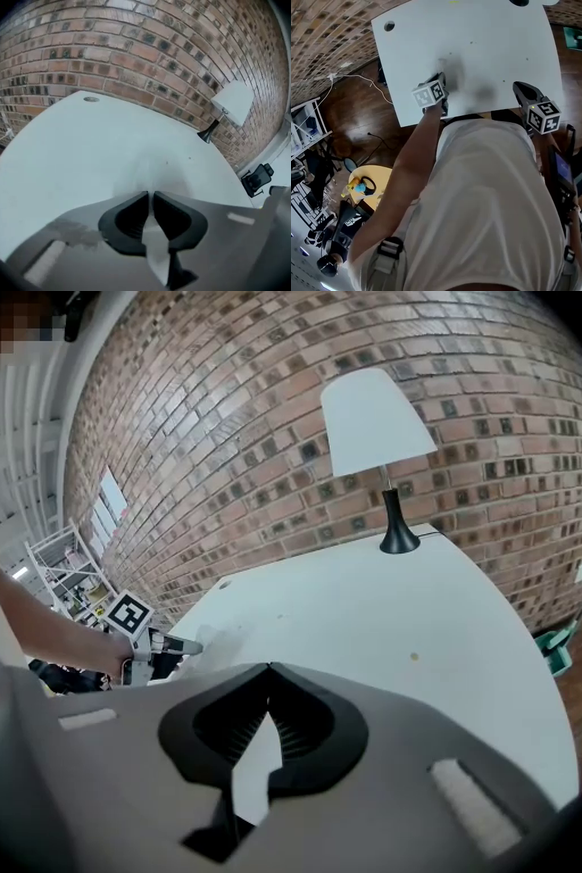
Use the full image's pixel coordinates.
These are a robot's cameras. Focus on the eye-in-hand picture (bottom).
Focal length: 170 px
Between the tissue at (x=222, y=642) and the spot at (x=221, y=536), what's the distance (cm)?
44.8 centimetres

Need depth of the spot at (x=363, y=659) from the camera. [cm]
20.2 centimetres

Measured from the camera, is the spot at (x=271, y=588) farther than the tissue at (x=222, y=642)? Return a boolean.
true

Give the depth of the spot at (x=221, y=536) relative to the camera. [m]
0.632 metres

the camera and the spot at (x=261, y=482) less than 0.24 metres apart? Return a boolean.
false

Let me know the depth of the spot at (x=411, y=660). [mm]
173 millimetres

